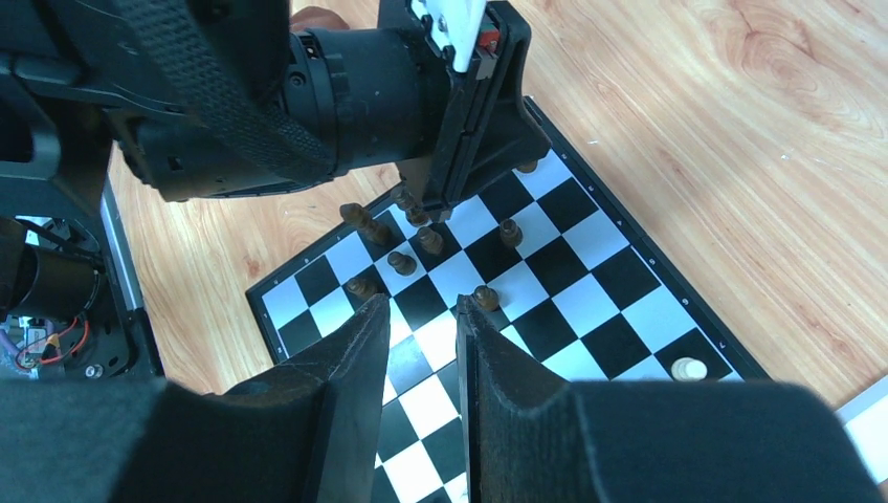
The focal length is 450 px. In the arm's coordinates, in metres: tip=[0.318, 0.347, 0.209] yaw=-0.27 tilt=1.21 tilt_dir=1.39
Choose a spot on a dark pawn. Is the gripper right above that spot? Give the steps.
Dark pawn: at (402, 262)
Spot straight below the gripper: (494, 360)
Gap right in the picture ≈ -0.058 m
Gap up in the picture ≈ 0.066 m
Picture right, in the arm's axes = (cos(yaw), sin(yaw)) = (cos(-0.27), sin(-0.27)) = (0.964, -0.267)
Picture up, in the arm's axes = (-sin(yaw), cos(yaw)) = (0.267, 0.964)
Move = gap right * picture right + gap up * picture up = -0.058 * (0.964, -0.267) + 0.066 * (0.267, 0.964) = (-0.038, 0.079) m
Goal = tip + move = (0.318, 0.347) + (-0.038, 0.079) = (0.280, 0.426) m
Distance to move = sqrt((-0.038)^2 + 0.079^2) = 0.088 m
Lined up (within 0.02 m)? 0.088 >= 0.02, so no
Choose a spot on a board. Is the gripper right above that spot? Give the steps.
Board: at (602, 311)
Spot straight below the gripper: (494, 360)
Gap right in the picture ≈ 0.074 m
Gap up in the picture ≈ 0.028 m
Picture right, in the arm's axes = (cos(yaw), sin(yaw)) = (cos(-0.27), sin(-0.27)) = (0.964, -0.267)
Picture up, in the arm's axes = (-sin(yaw), cos(yaw)) = (0.267, 0.964)
Move = gap right * picture right + gap up * picture up = 0.074 * (0.964, -0.267) + 0.028 * (0.267, 0.964) = (0.079, 0.007) m
Goal = tip + move = (0.318, 0.347) + (0.079, 0.007) = (0.397, 0.354) m
Distance to move = sqrt(0.079^2 + 0.007^2) = 0.079 m
Lined up (within 0.02 m)? 0.079 >= 0.02, so no
